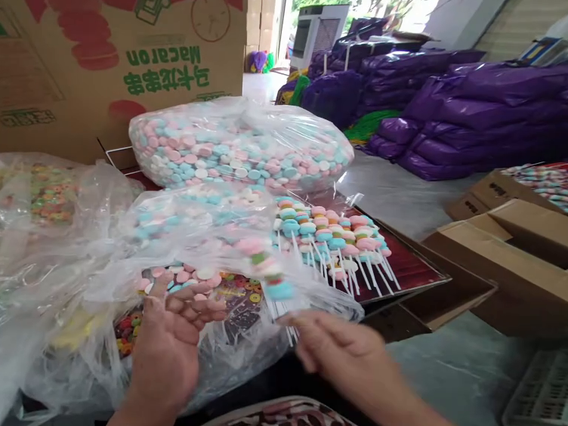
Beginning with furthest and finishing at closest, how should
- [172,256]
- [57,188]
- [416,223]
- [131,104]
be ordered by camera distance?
[416,223], [131,104], [57,188], [172,256]

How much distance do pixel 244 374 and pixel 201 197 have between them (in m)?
0.39

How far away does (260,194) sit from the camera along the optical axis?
46.1 centimetres

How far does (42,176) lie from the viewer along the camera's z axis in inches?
16.81

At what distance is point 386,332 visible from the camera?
0.72m

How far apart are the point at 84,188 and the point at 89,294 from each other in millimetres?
330

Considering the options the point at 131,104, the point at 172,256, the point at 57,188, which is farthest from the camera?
the point at 131,104

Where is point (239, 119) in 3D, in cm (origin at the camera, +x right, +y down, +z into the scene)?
(-10.4, -27.9, 54.3)

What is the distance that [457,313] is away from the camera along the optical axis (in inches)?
28.02

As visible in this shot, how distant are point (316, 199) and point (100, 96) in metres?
0.58

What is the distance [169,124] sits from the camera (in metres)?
0.43

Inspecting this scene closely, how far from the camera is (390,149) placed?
6.715 ft

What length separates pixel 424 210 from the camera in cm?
166.7

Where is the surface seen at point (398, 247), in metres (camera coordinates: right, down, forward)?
(0.212, 0.090, 0.524)

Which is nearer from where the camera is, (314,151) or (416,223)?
(314,151)

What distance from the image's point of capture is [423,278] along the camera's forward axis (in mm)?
466

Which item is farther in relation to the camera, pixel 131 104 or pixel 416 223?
pixel 416 223

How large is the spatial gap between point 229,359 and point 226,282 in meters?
0.14

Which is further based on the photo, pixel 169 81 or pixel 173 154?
pixel 169 81

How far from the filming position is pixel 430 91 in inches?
72.94

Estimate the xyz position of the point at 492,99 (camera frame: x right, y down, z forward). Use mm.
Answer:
(1040, -776, 1591)

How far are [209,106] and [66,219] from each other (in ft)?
1.57

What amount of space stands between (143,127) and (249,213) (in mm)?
341
